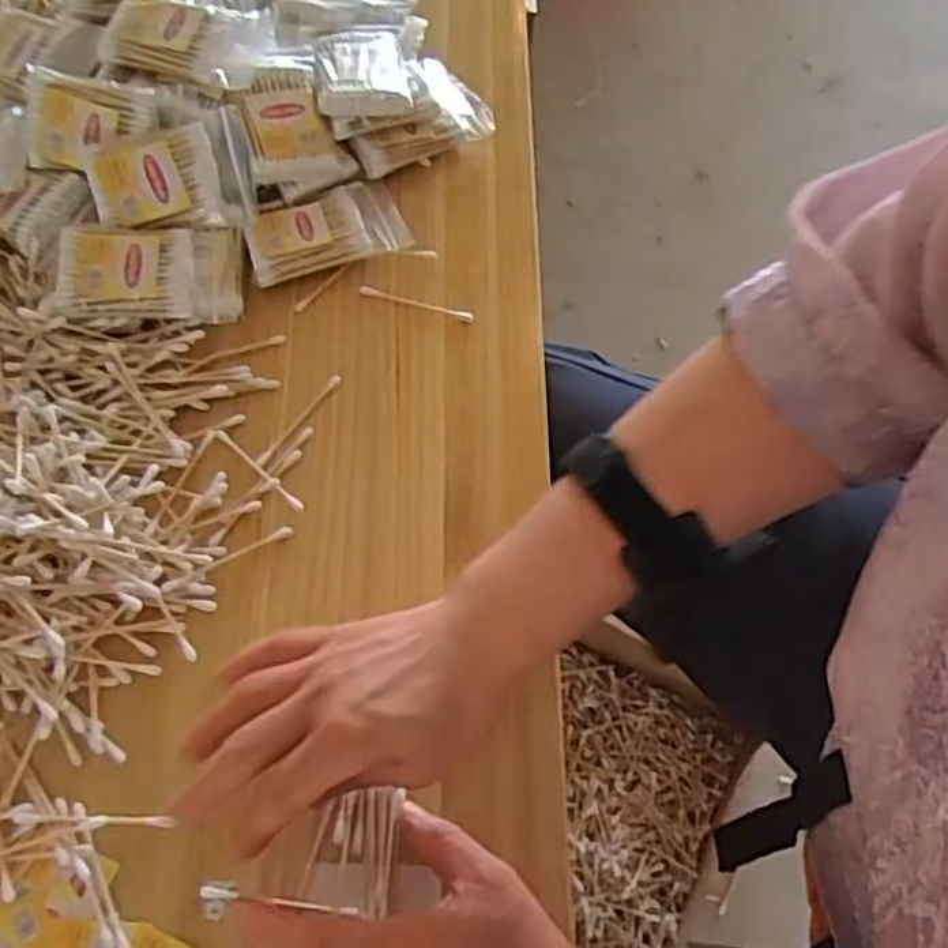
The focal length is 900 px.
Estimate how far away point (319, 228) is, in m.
0.550
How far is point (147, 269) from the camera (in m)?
0.510
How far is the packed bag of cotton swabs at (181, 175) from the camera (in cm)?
53.2
